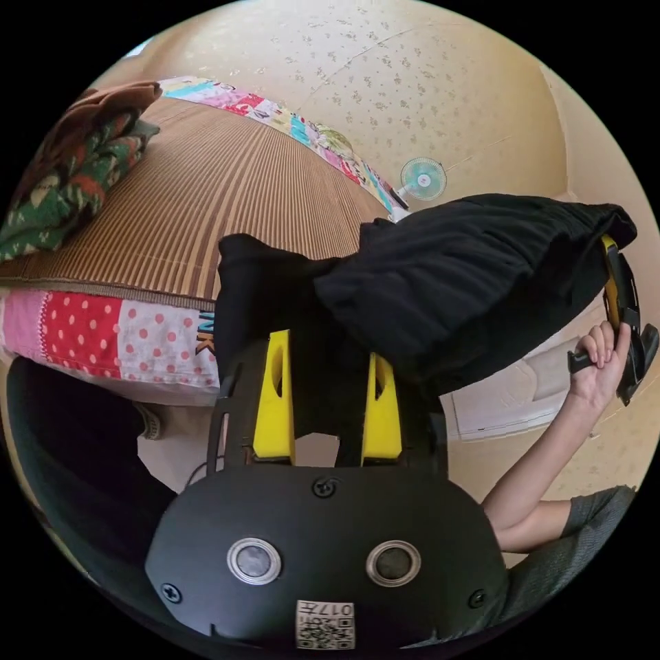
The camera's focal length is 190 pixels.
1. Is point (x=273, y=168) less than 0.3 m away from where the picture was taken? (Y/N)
N
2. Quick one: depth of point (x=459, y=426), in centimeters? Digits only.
229.3
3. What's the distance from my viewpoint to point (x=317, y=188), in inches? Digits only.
20.5
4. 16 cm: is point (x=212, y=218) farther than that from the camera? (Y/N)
Y
